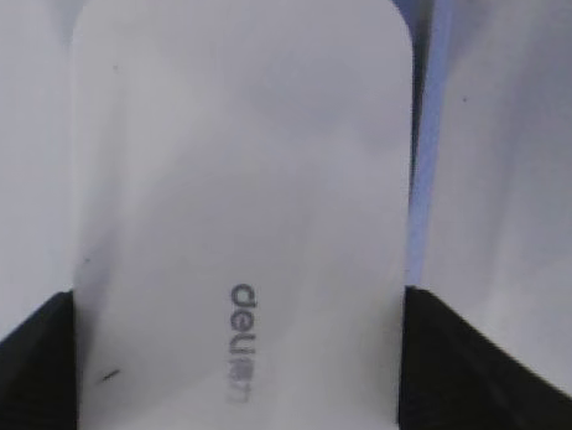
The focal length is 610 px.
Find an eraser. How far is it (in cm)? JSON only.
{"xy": [242, 237], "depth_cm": 10.7}
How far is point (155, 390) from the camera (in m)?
0.11
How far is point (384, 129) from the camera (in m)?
0.10
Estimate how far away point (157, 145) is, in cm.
10.4
